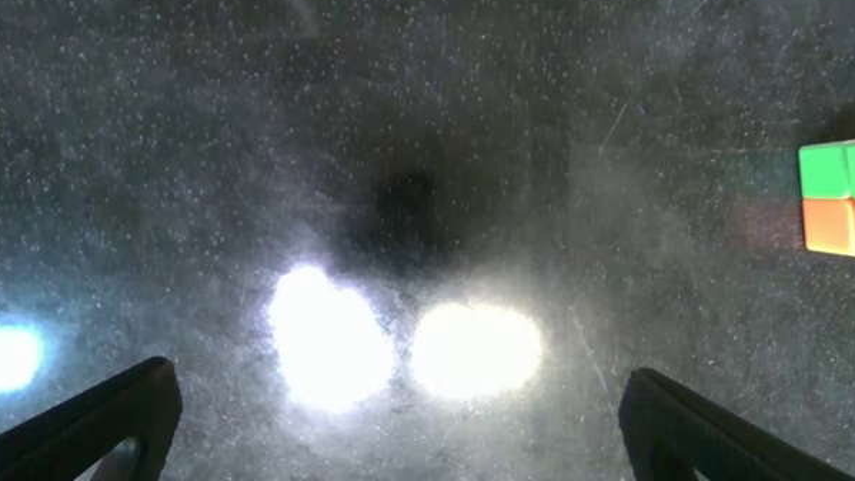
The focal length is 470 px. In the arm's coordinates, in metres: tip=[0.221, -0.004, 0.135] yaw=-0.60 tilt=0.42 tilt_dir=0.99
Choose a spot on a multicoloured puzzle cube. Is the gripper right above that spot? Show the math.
Multicoloured puzzle cube: pixel (828, 160)
Spot straight below the gripper: (405, 272)
Offset right in the image ≈ 0.191 m
Offset up in the image ≈ 0.058 m
Image right, in the arm's axes = (cos(yaw), sin(yaw)) = (cos(-0.60), sin(-0.60)) = (0.825, -0.565)
Image up, in the arm's axes = (-sin(yaw), cos(yaw)) = (0.565, 0.825)
Move = offset right × image right + offset up × image up = 0.191 × (0.825, -0.565) + 0.058 × (0.565, 0.825) = (0.190, -0.060) m
Target = tip + move = (0.221, -0.004) + (0.190, -0.060) = (0.411, -0.064) m
Length of the move = √(0.190² + (-0.060)²) = 0.199 m
Lined up (within 0.02 m)? 0.199 ≥ 0.02, so no
